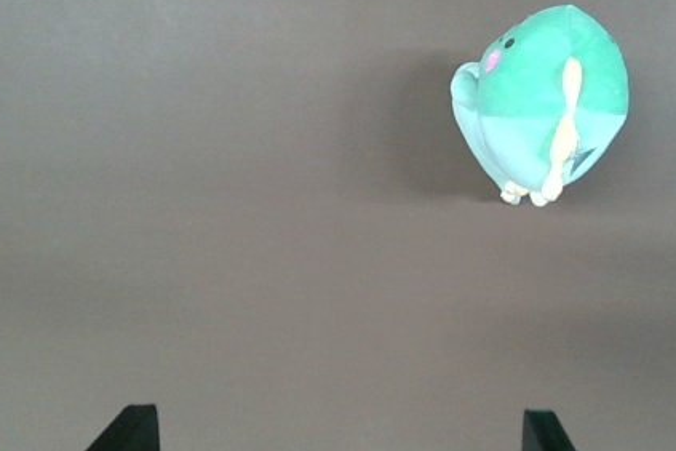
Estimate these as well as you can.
Relative to where the gripper currently aims, the plush at column 540, row 107 lies 11 cm right and 9 cm up.
The plush at column 540, row 107 is at a depth of 40 cm.
